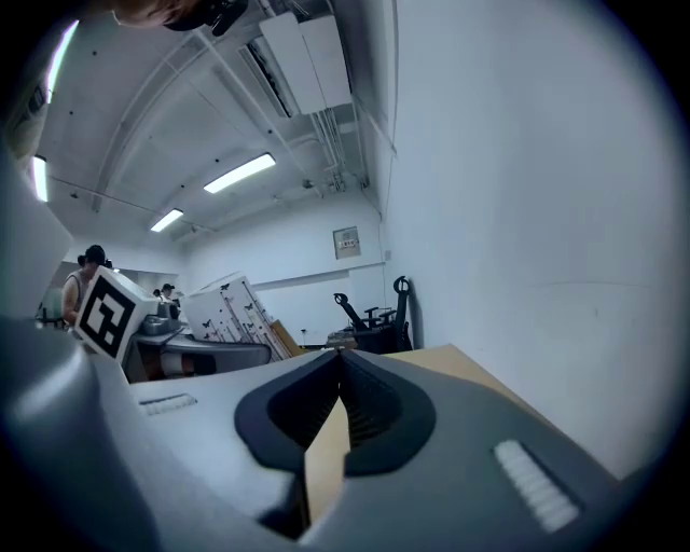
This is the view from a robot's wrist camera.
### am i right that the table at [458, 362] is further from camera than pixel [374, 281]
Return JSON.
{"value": false}

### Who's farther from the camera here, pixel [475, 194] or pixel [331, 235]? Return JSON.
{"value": "pixel [331, 235]"}

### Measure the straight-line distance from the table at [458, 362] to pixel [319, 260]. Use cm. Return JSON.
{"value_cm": 266}

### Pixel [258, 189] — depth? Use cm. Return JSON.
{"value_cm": 276}

